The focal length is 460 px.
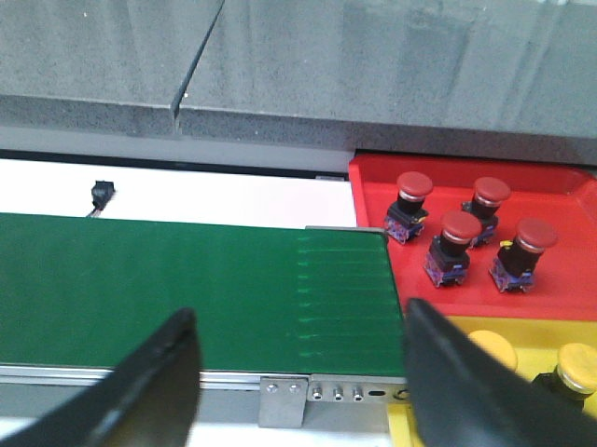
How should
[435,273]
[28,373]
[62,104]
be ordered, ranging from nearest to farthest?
[28,373]
[435,273]
[62,104]

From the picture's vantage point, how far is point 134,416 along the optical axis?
0.070 metres

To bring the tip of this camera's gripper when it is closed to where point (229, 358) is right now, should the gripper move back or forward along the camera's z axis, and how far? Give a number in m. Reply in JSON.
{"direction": "forward", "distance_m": 0.206}

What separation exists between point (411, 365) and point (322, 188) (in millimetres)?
501

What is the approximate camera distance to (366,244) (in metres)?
0.419

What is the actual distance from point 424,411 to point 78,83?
22.96 inches

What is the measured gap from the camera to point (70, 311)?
34.1 centimetres

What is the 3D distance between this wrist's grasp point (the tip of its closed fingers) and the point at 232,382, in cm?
22.4

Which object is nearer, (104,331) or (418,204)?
(104,331)

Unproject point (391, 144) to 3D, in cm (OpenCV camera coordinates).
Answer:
(11.7, -8.4, 56.3)

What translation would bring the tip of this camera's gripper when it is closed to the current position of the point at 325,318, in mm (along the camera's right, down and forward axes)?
(20, 49, 239)

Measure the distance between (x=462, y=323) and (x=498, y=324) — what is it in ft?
0.109

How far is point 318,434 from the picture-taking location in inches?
14.02

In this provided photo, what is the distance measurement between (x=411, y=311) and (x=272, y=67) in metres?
0.584

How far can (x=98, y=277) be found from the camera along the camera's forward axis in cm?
36.6

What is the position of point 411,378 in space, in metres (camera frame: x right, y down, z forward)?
(0.025, 0.036, 0.099)

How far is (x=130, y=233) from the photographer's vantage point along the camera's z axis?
40.6 centimetres

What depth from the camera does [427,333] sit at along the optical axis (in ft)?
0.304

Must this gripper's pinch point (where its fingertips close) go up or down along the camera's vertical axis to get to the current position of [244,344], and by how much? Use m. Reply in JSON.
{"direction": "down", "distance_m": 0.063}

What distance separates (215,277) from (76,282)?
106mm

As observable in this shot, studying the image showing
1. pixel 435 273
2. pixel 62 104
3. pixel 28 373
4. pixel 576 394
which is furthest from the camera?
pixel 62 104

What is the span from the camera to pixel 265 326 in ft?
1.130

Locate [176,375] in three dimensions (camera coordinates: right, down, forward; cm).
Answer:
(-2.2, 3.0, 8.6)

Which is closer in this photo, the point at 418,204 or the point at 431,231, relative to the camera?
the point at 418,204

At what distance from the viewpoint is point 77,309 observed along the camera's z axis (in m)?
0.342

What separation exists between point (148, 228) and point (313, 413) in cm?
21.0

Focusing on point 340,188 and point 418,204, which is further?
point 340,188
